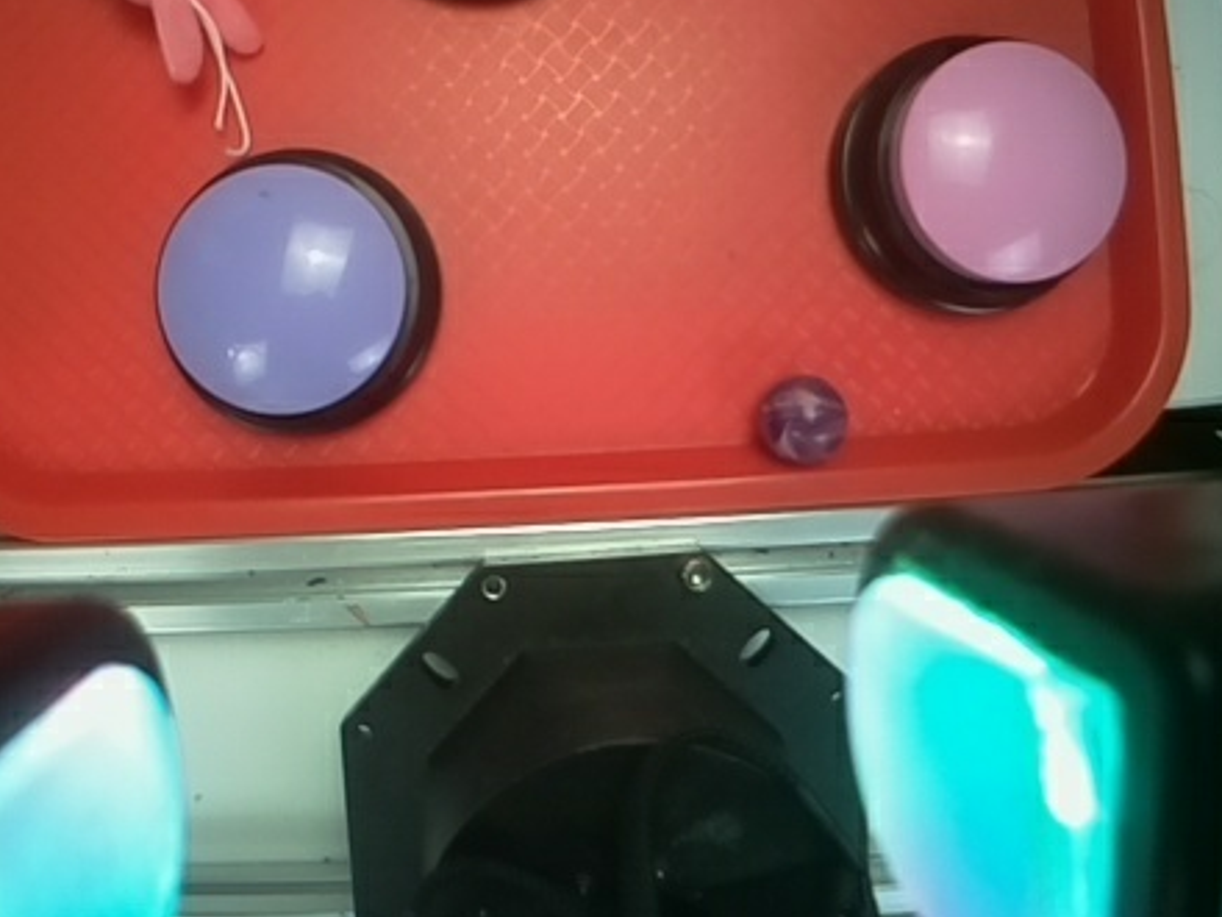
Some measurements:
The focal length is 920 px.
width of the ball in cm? 2.7cm
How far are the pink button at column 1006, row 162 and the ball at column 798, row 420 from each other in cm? 9.6cm
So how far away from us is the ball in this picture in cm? 27.1cm
